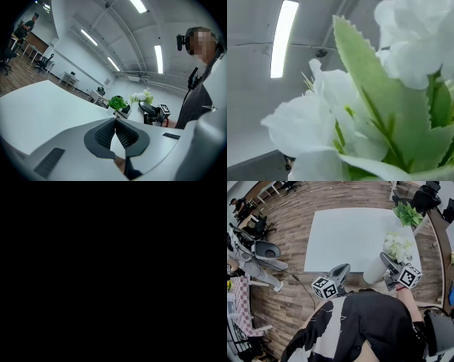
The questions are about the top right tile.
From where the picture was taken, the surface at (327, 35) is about 3.0 m away.
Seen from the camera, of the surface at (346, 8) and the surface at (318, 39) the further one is the surface at (318, 39).
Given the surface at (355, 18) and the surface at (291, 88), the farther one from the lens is the surface at (291, 88).
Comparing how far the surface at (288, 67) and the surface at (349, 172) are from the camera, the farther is the surface at (288, 67).
